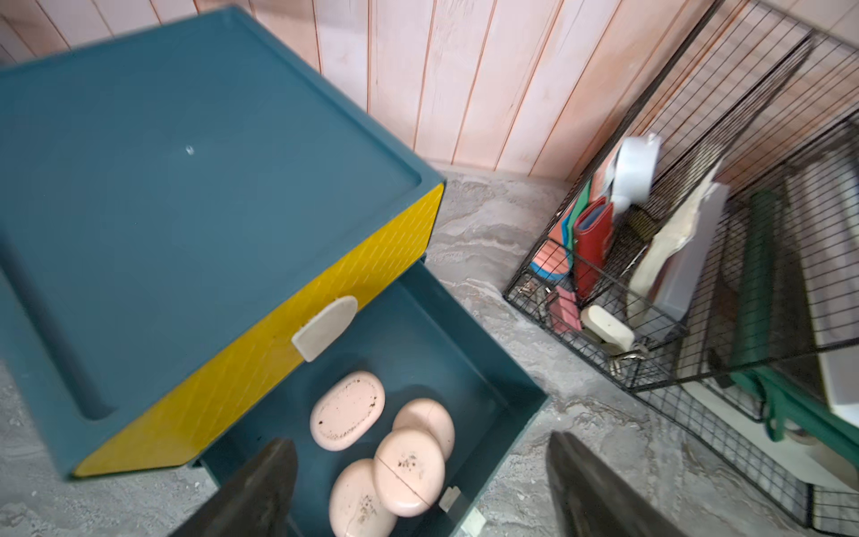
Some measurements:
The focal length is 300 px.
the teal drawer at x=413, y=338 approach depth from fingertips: 15.4 centimeters.
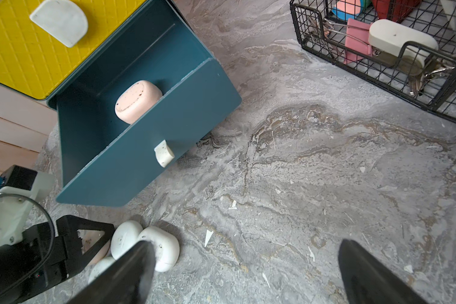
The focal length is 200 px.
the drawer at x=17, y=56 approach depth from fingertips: 14.4 centimeters.
